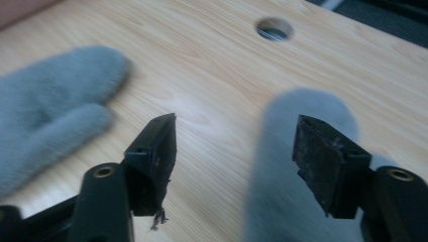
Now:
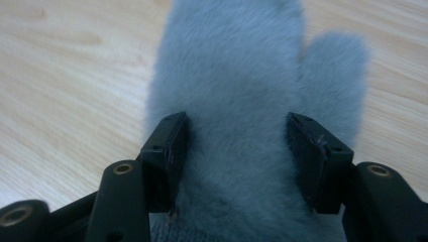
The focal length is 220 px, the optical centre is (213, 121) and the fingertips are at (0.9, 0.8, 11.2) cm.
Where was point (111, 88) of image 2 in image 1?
[217, 161]
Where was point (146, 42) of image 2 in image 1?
[241, 129]
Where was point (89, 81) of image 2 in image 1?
[201, 153]
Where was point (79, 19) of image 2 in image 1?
[195, 104]
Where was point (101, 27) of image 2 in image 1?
[211, 112]
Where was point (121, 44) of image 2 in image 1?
[224, 128]
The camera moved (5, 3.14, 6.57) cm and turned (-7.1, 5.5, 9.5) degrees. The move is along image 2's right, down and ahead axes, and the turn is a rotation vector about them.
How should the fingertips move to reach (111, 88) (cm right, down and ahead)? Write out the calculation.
In image 1: (217, 161)
Lens distortion: small
With the camera's turn undone = (217, 161) rotated by (7.1, -5.5, -9.5) degrees = (200, 134)
Disparity in x = 200 - 111 = 89 px
Pixels from centre = 200 - 213 = -13 px
Depth = (focal length * move right - pixels from centre * move ahead) / disparity = (220 * 5 - (-13) * 6.57) / 89 = (1100 - (-85.41)) / 89 = 1185.41 / 89 = 13.3 cm
Right of the camera = (x - centre x) * depth / focal length = (111 - 213) * 13.3 / 220 = -6.2 cm
Down from the camera = (y - centre y) * depth / focal length = (88 - 121) * 13.3 / 220 = -2.0 cm
From the fingertips = (right, down, depth) - fingertips = (-6.2, -2.0, 13.3) - (0.9, 0.8, 11.2) = (-7.1, -2.8, 2.1) cm
Between the fingers? no
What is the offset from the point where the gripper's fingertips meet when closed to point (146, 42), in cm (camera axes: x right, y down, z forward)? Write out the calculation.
In image 1: (241, 129)
Lens distortion: small
With the camera's turn undone = (241, 129) rotated by (7.1, -5.5, -9.5) degrees = (219, 99)
Disparity in x = 219 - 146 = 73 px
Pixels from centre = 219 - 213 = 6 px
Depth = (focal length * move right - pixels from centre * move ahead) / disparity = (220 * 5 - 6 * 6.57) / 73 = (1100 - 39.42) / 73 = 1060.58 / 73 = 14.5 cm
Right of the camera = (x - centre x) * depth / focal length = (146 - 213) * 14.5 / 220 = -4.4 cm
Down from the camera = (y - centre y) * depth / focal length = (42 - 121) * 14.5 / 220 = -5.2 cm
From the fingertips = (right, down, depth) - fingertips = (-4.4, -5.2, 14.5) - (0.9, 0.8, 11.2) = (-5.3, -6.0, 3.3) cm
Between the fingers? no
